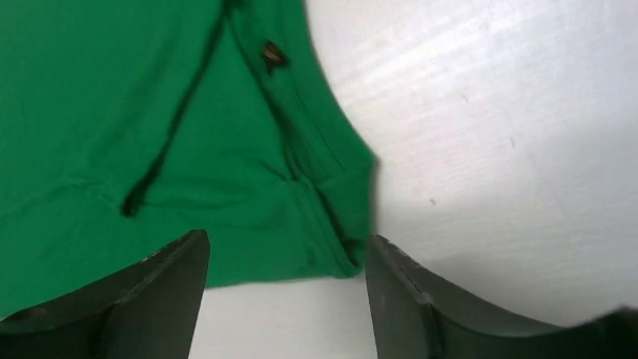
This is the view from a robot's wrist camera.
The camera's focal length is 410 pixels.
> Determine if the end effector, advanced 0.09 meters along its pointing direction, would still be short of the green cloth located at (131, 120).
Yes
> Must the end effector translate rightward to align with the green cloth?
No
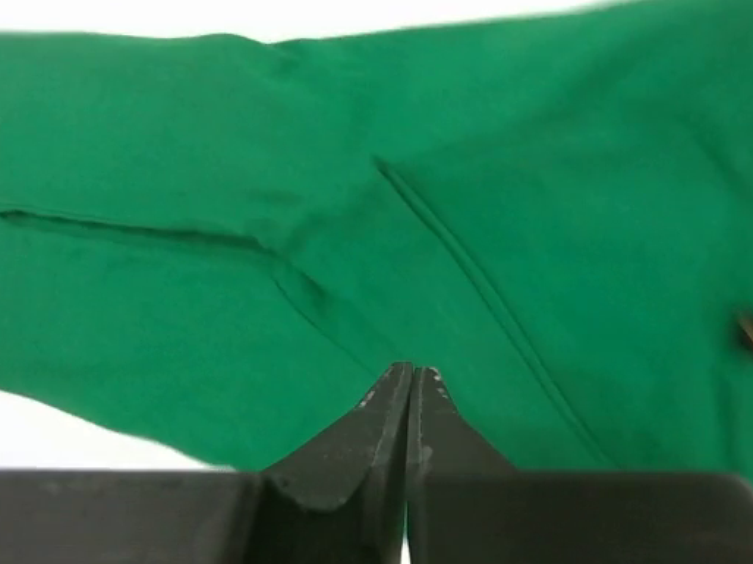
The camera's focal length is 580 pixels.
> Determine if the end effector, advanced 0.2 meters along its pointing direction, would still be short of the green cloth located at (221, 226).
No
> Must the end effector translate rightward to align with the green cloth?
No
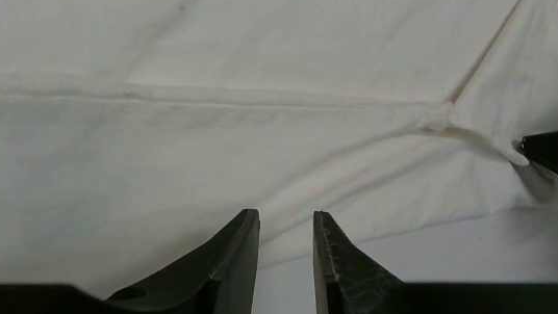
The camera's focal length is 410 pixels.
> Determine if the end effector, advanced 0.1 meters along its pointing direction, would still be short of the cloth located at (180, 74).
No
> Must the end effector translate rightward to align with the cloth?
No
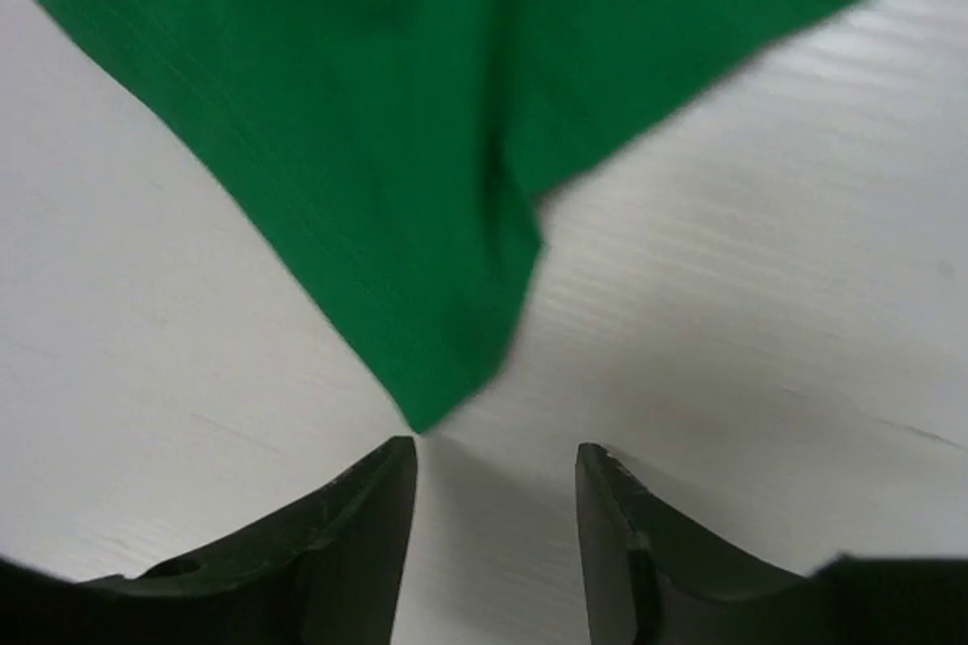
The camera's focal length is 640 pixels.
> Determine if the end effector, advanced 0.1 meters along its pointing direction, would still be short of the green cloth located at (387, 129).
No
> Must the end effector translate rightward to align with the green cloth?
No
